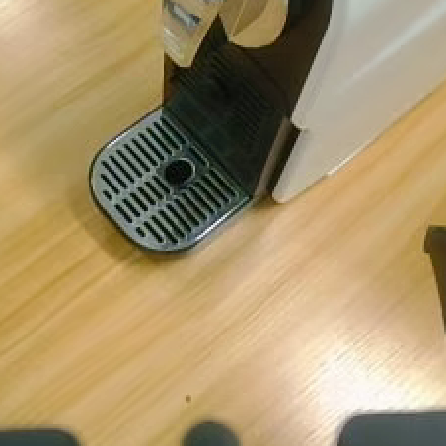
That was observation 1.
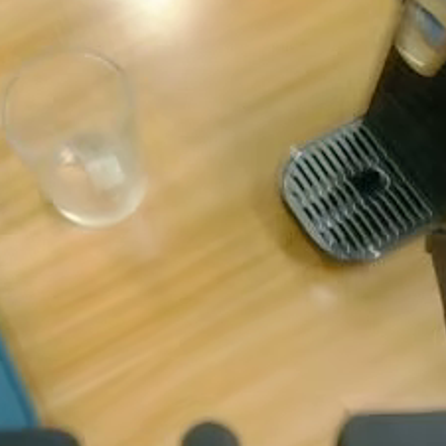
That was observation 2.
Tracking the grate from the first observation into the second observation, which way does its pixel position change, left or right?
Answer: right
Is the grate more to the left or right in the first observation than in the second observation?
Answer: left
